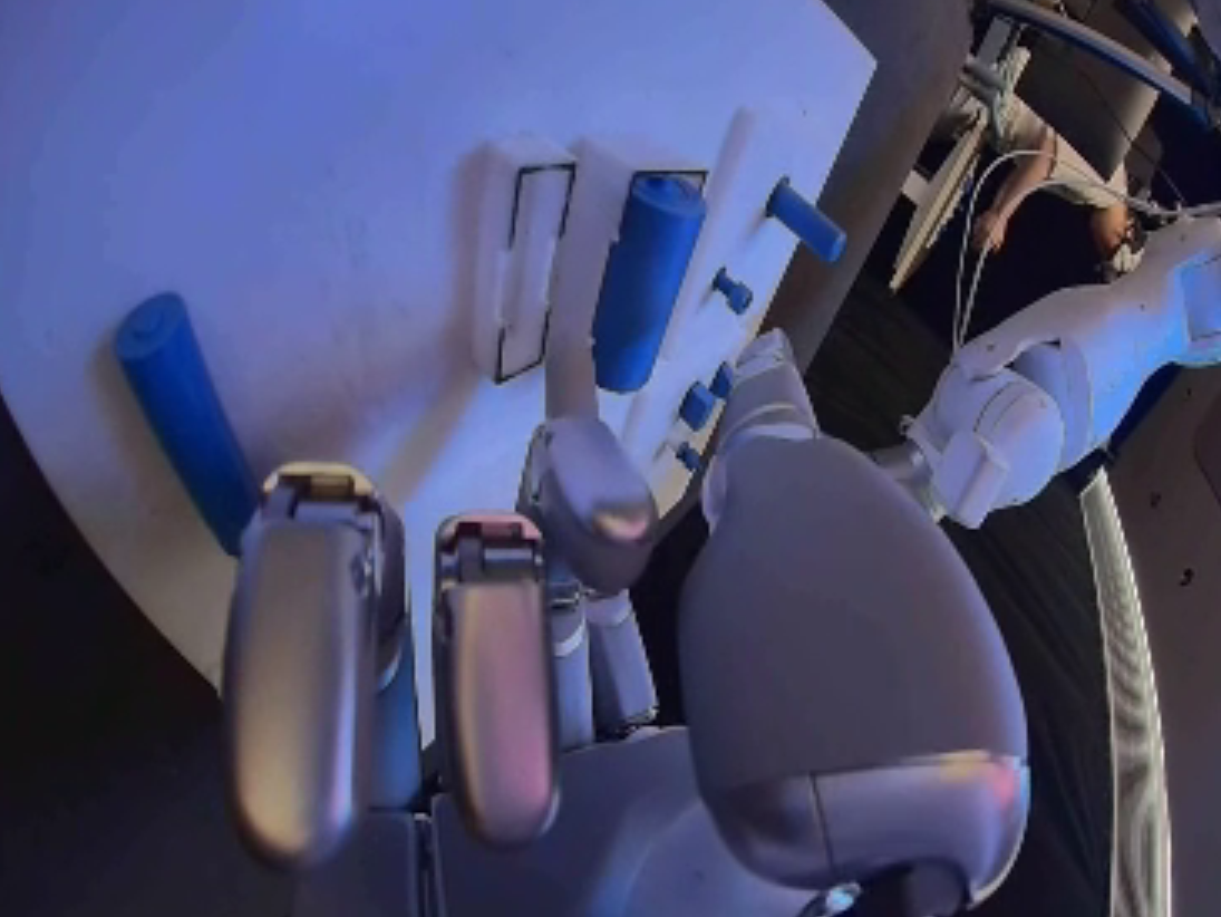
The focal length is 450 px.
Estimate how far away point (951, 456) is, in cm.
28.2
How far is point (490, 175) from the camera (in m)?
0.096
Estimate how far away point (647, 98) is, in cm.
12.3
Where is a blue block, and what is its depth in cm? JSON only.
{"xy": [664, 215], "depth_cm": 12.1}
